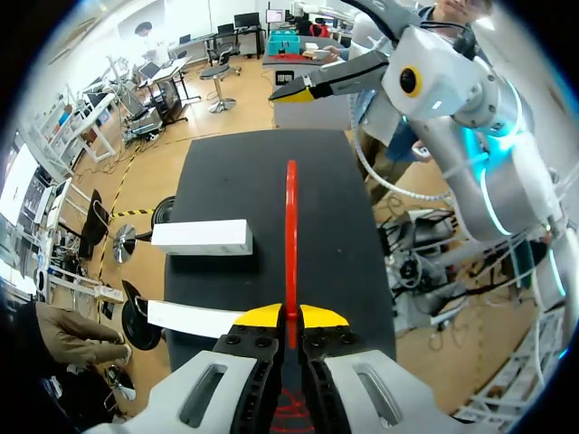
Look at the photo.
I need to know: is the spot at pixel column 261, row 146 nearer the camera than the black table @ column 339, row 227 is? Answer yes or no.

no

I need to know: is the spot at pixel column 262, row 277 nearer the camera than the spot at pixel column 412, row 347 is? Answer yes or no.

yes

I need to know: is the spot at pixel column 175, row 348 nearer the camera than the spot at pixel column 194, row 102 is? Answer yes or no.

yes

I need to know: is the spot at pixel column 188, row 271 nearer the camera than the spot at pixel column 156, row 242 is? Answer yes or no.

no

How distant is the black table @ column 339, row 227 from the spot at pixel column 156, row 242 (inches)? Digits only.

21.3

What is the direct line distance between the spot at pixel column 175, row 348 and the spot at pixel column 188, row 271 (inches)? Digits only.

9.9

I'd like to know the distance between the spot at pixel column 261, row 146 and the spot at pixel column 412, row 347. Answer in inches. Digits only.

66.8

